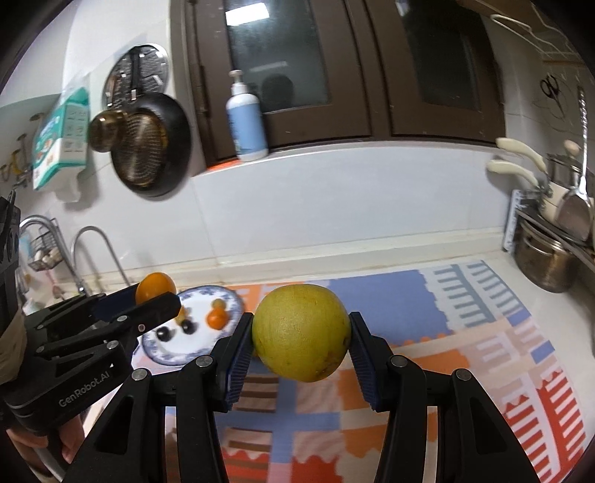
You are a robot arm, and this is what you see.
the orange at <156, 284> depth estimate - 147 millimeters.
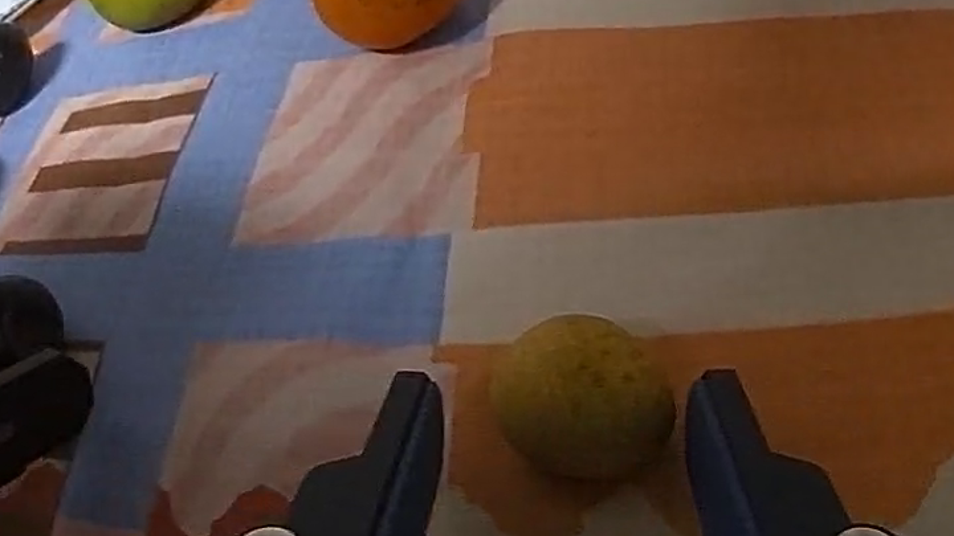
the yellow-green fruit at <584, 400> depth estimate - 115 millimeters.
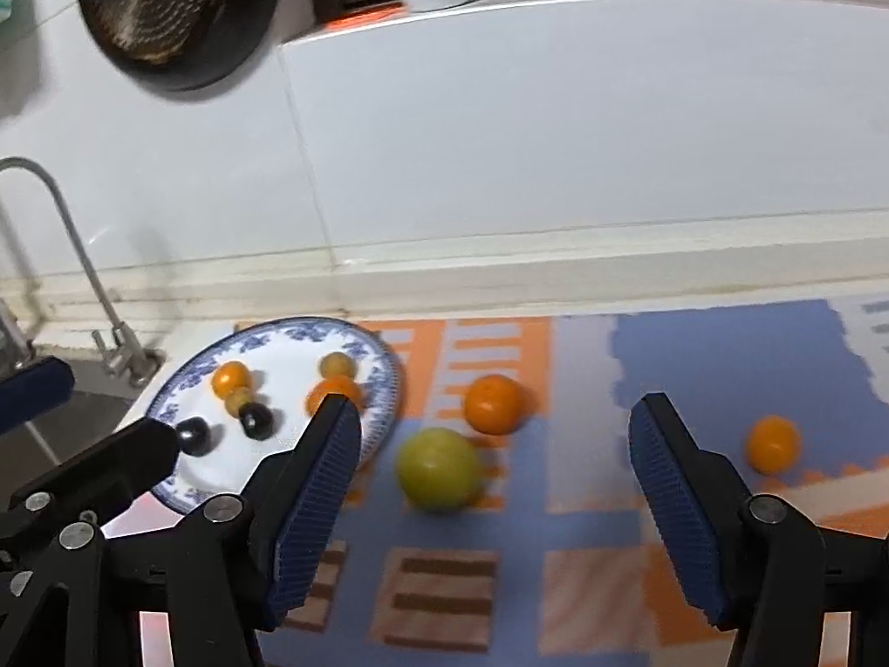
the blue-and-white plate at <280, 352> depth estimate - 429 millimeters.
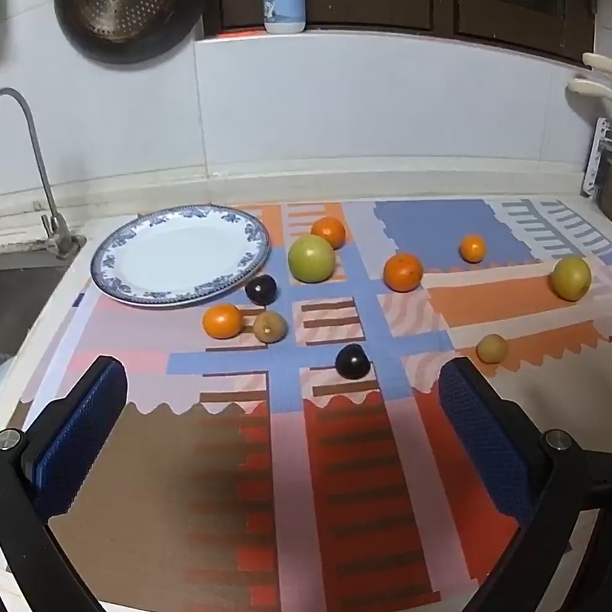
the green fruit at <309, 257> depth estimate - 377 millimeters.
